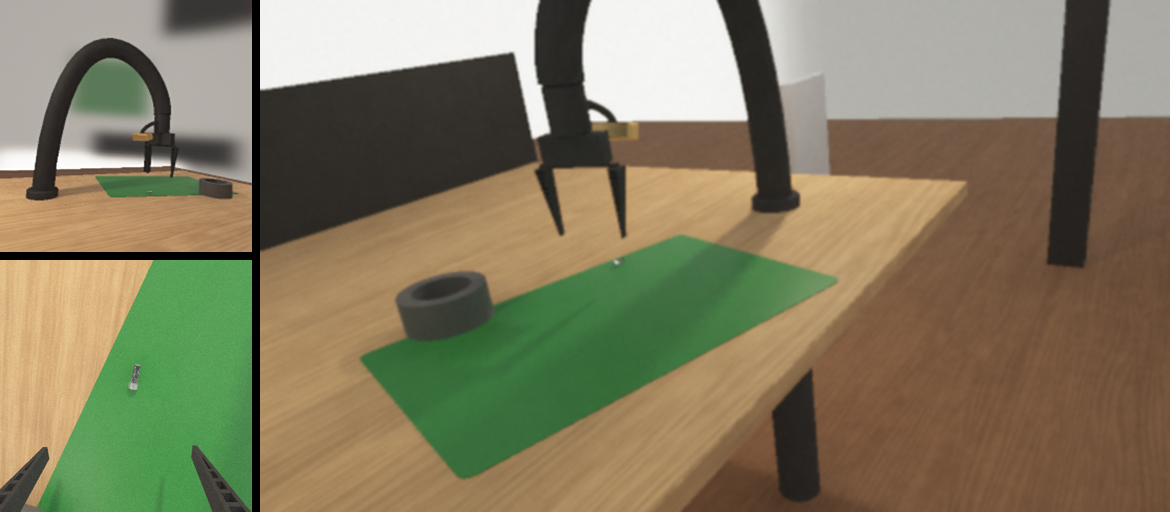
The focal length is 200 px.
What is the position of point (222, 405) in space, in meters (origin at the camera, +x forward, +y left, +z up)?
(0.191, -0.094, -0.020)

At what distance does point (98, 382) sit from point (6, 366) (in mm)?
87

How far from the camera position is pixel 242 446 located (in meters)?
0.203

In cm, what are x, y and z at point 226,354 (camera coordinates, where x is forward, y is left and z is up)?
(17.6, -9.1, 2.9)

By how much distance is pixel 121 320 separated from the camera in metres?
0.174

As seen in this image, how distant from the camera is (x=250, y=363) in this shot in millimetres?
178

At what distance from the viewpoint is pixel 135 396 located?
0.631 feet

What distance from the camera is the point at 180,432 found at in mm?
201

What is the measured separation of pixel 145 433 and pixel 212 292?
14.2cm

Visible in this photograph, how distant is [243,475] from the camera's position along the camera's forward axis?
0.698 feet

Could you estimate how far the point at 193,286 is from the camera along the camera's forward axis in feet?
0.532

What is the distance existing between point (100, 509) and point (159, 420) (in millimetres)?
132

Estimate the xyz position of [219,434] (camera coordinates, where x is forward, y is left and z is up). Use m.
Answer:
(0.200, -0.096, -0.050)

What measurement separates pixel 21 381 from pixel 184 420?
163 millimetres

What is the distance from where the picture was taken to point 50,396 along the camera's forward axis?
7.78 inches

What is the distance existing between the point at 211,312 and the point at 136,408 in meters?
0.109

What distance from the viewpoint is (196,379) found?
0.185m
